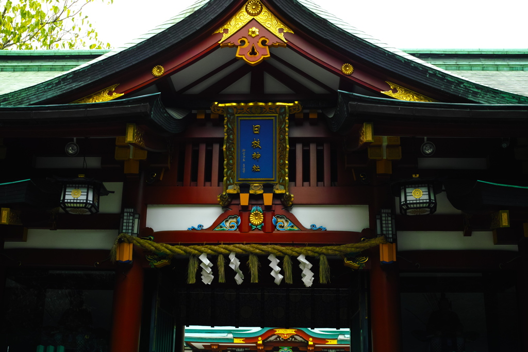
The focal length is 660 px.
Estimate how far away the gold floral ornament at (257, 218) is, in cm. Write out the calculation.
Edge pixels: (257, 205), (258, 229)
True size ≈ 38.4 cm
Size in pixels = √((258 − 257)² + (229 − 205)²) = 24 px
Depth = focal length × true size / size in pixels = 660 × 38.4 / 24 = 1056.0 cm
